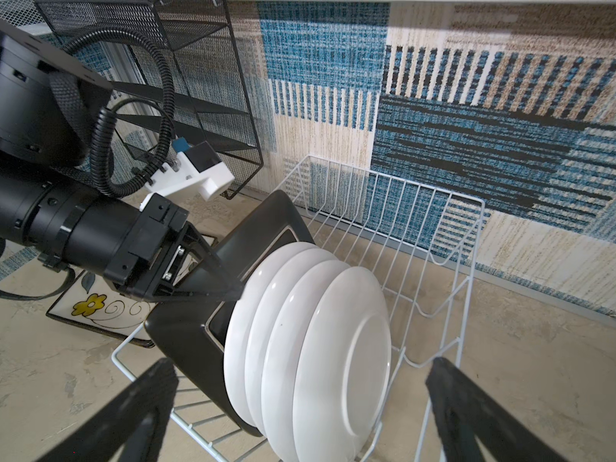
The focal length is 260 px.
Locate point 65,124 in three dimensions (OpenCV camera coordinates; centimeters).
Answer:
(-14.8, -6.1, 15.5)

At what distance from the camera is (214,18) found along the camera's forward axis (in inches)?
15.95

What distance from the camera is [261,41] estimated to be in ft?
1.466

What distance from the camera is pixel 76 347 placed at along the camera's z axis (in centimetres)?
41.4

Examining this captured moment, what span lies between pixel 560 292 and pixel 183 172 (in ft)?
1.970

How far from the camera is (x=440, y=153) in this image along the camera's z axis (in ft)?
1.365

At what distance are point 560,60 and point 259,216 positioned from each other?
14.65 inches

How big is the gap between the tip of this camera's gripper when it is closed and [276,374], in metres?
0.150

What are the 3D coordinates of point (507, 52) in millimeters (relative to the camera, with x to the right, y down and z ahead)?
(234, -197, 307)

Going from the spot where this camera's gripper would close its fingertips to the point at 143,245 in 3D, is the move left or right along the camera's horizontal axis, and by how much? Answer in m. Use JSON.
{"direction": "left", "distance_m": 0.112}

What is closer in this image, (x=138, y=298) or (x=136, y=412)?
(x=136, y=412)

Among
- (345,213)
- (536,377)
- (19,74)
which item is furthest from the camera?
(345,213)

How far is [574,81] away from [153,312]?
1.608 feet

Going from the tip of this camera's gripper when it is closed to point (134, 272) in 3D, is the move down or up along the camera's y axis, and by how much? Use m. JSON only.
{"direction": "up", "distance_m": 0.021}

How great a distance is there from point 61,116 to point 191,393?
0.348 metres

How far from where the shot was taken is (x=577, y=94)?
30.1 cm

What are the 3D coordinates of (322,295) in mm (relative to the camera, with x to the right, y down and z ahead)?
(15, 62, 267)

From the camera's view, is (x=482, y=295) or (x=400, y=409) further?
(x=482, y=295)

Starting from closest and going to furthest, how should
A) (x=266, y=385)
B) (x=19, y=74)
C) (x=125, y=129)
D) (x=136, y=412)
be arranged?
1. (x=136, y=412)
2. (x=19, y=74)
3. (x=266, y=385)
4. (x=125, y=129)

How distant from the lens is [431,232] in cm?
50.6

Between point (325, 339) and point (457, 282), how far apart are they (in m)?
0.338

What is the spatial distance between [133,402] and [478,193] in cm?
48.7

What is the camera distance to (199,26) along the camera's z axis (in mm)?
384

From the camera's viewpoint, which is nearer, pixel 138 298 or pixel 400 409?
pixel 138 298

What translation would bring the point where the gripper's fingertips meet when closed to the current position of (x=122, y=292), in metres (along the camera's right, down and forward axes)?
(-0.136, -0.006, 0.096)

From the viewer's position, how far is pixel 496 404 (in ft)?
0.236

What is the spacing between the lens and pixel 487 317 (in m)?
0.416
